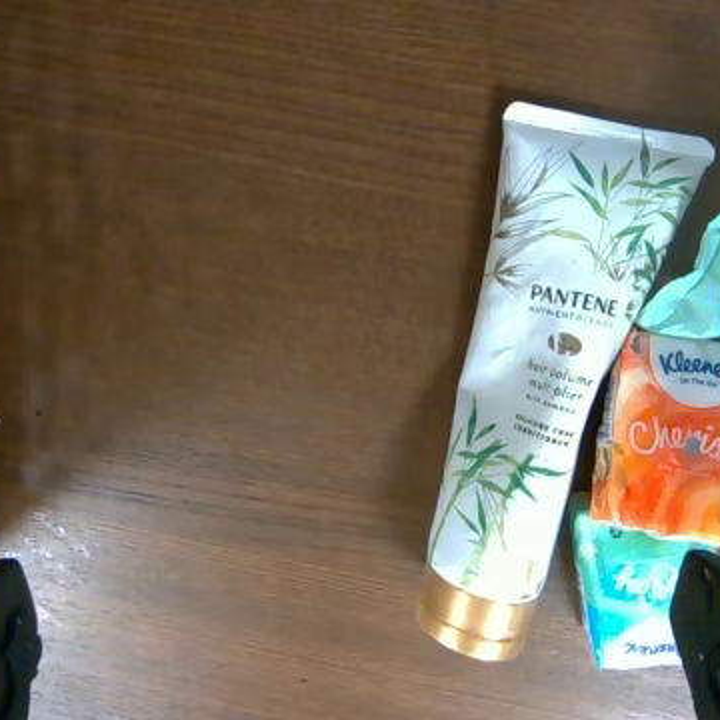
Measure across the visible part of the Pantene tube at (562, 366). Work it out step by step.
Actual size ≈ 21.3 cm
Endpoints: (505, 659), (611, 122)
Apparent size = √((611 - 505)² + (659 - 122)²) = 547 px
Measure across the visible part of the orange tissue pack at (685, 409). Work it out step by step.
Actual size ≈ 7.4 cm
Endpoints: (665, 537), (696, 340)
Apparent size = √((696 - 665)² + (537 - 340)²) = 199 px
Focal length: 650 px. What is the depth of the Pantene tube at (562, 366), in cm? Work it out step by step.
Distance = focal length × actual size / apparent size = 650 × 21.3 / 547 = 25.3 cm
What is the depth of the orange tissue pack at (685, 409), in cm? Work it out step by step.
Distance = focal length × actual size / apparent size = 650 × 7.4 / 199 = 24.2 cm
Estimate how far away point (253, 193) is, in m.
0.27
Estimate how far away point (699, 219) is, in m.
0.25
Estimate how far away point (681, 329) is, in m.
0.24
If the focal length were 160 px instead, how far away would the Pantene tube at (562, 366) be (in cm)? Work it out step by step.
Distance = focal length × actual size / apparent size = 160 × 21.3 / 547 = 6.2 cm
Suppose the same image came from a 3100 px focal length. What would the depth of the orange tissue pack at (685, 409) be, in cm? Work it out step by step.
Distance = focal length × actual size / apparent size = 3100 × 7.4 / 199 = 115.3 cm
